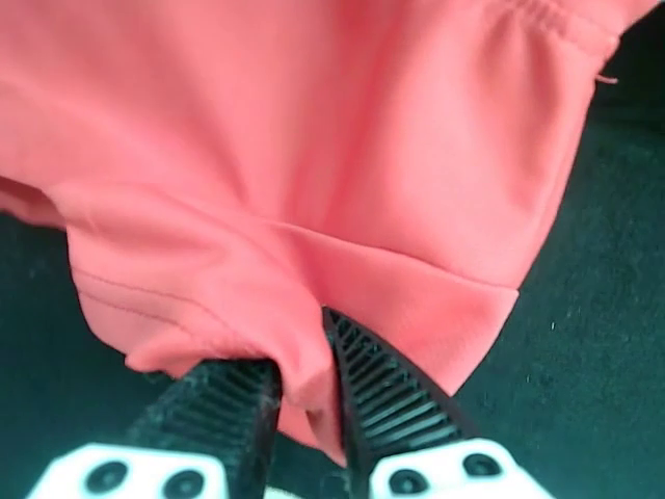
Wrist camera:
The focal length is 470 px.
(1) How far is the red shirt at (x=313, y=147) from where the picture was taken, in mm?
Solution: about 169 millimeters
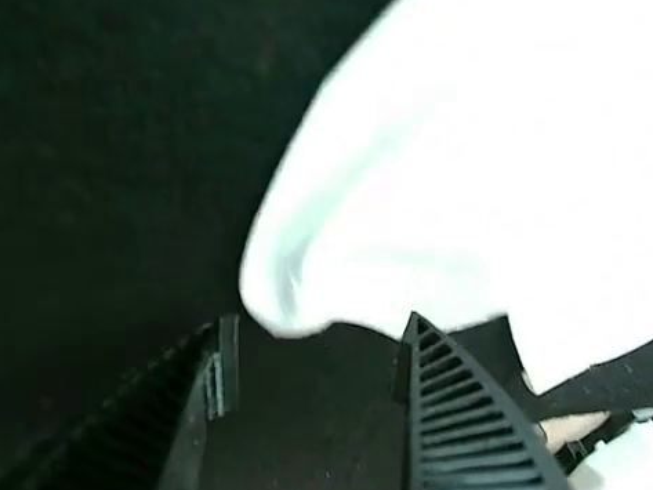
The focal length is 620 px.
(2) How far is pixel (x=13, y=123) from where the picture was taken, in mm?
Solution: about 108 millimeters
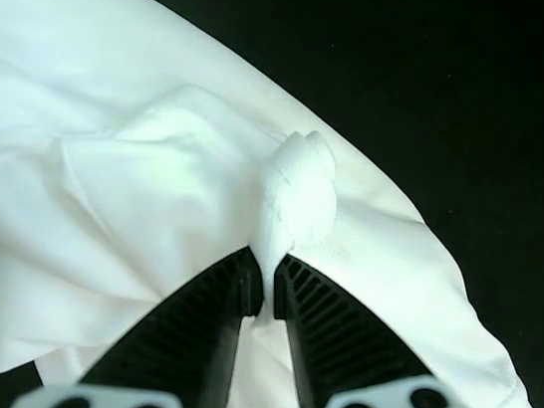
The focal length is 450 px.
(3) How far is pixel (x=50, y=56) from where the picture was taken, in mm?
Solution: about 155 millimeters
